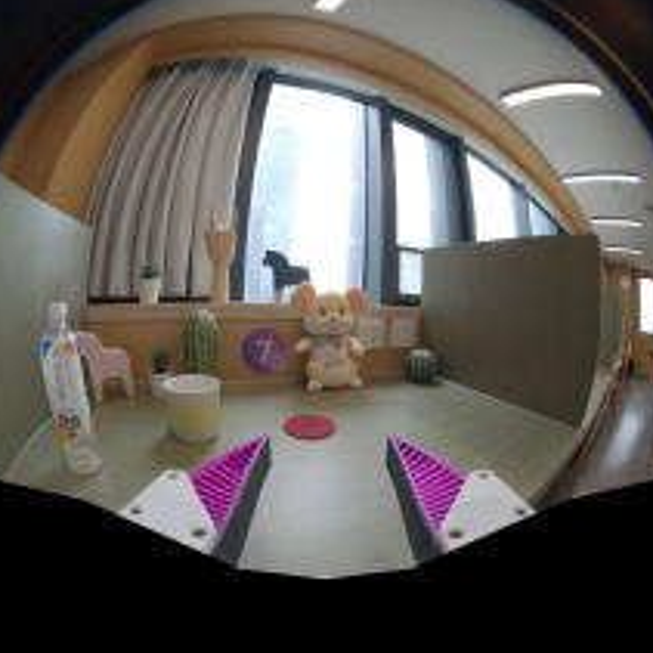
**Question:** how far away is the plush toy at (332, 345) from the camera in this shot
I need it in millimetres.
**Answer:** From the lens, the plush toy at (332, 345) is about 642 mm away.

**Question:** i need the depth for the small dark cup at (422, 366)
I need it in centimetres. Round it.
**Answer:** The small dark cup at (422, 366) appears at a camera distance of 70 cm.

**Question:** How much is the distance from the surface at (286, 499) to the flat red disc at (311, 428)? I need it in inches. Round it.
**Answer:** The estimated distance from the flat red disc at (311, 428) to the surface at (286, 499) is 7 in.

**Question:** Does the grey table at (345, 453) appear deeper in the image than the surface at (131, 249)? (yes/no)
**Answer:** No

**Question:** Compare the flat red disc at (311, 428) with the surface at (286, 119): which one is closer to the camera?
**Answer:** When the flat red disc at (311, 428) and the surface at (286, 119) are compared by distance to the camera, the closer is the flat red disc at (311, 428).

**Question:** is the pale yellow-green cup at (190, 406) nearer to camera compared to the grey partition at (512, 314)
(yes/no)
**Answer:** Yes

